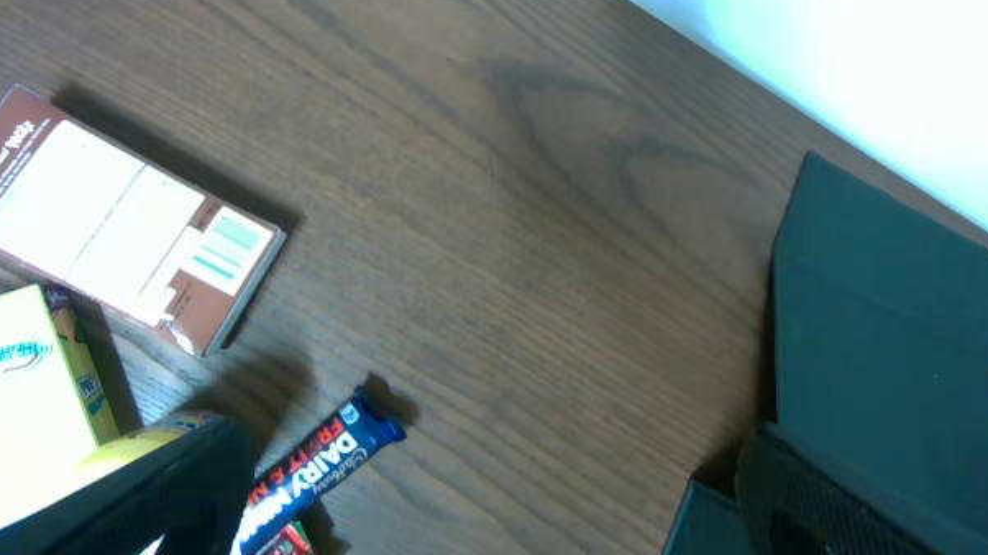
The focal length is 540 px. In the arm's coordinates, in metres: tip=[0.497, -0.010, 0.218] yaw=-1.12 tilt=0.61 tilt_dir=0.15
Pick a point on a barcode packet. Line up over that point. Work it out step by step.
Barcode packet: pixel (76, 209)
Spot straight below the gripper: (409, 361)
Gap right in the picture ≈ -0.171 m
Gap up in the picture ≈ 0.076 m
Picture right, in the arm's axes = (cos(yaw), sin(yaw)) = (cos(-1.12), sin(-1.12)) = (0.436, -0.900)
Picture up, in the arm's axes = (-sin(yaw), cos(yaw)) = (0.900, 0.436)
Move = gap right × picture right + gap up × picture up = -0.171 × (0.436, -0.900) + 0.076 × (0.900, 0.436) = (-0.006, 0.187) m
New position = tip + move = (0.497, -0.010) + (-0.006, 0.187) = (0.491, 0.177) m
Length of the move = √((-0.006)² + 0.187²) = 0.187 m
Already lined up (within 0.02 m)? 0.187 ≥ 0.02, so no
